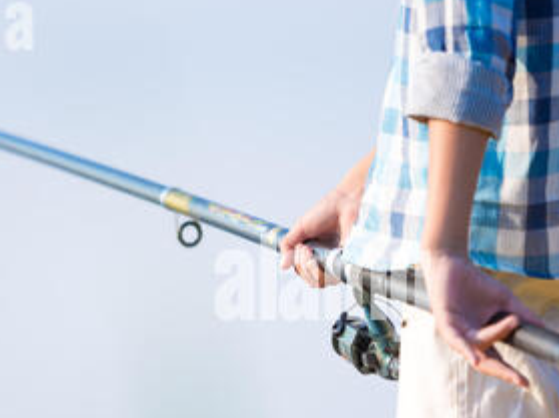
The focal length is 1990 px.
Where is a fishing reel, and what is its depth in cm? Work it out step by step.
Position in the image: (367, 341)
Edges: (355, 293), (391, 379)
Span in the image = √((391 − 355)² + (379 − 293)²) = 93 px
True span ≈ 9.5 cm
Distance from the camera = focal length × true span ÷ span in the image = 1990 × 9.5 ÷ 93 = 203.3 cm
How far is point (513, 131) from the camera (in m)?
1.62
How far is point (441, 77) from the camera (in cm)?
151.8
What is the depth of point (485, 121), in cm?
150.1
